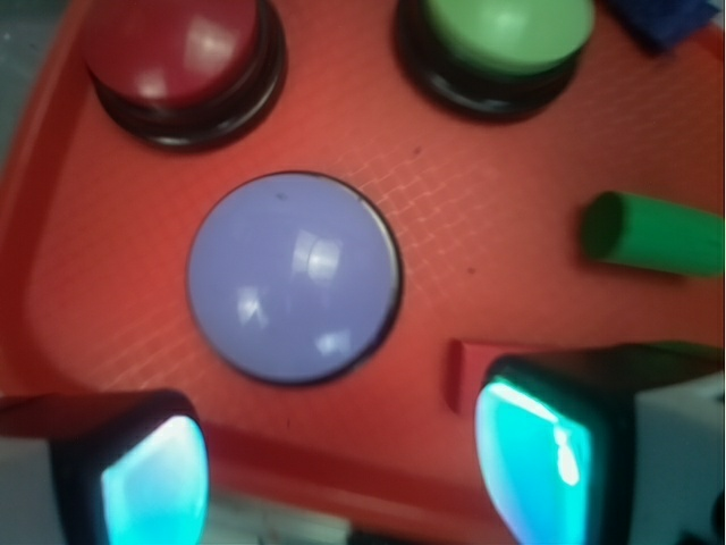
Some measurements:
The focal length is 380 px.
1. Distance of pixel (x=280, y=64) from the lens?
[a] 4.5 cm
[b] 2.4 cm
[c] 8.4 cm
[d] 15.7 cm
d
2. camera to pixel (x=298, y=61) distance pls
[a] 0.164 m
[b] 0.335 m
a
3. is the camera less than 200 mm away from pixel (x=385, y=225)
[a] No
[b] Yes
b
